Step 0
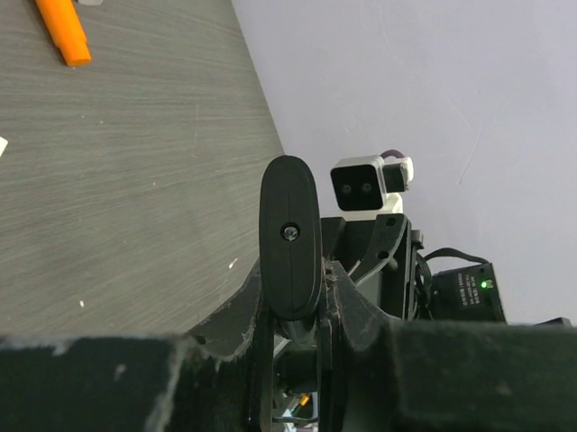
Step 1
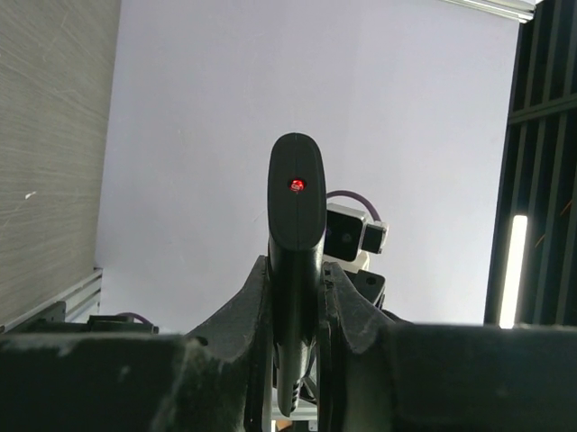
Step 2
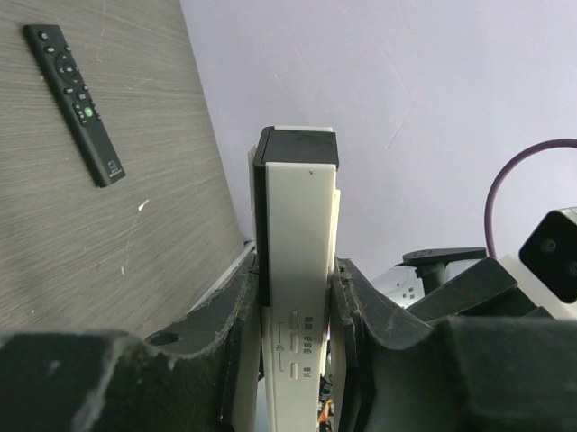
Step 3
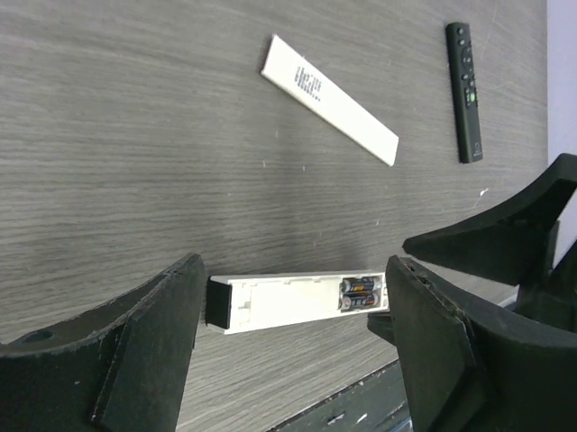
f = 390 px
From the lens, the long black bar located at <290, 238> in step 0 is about 0.10 m away.
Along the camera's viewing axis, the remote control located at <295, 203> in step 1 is 0.10 m out.
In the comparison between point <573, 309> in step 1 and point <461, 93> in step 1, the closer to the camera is point <461, 93> in step 1.
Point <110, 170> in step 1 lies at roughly 0.81 m from the camera.
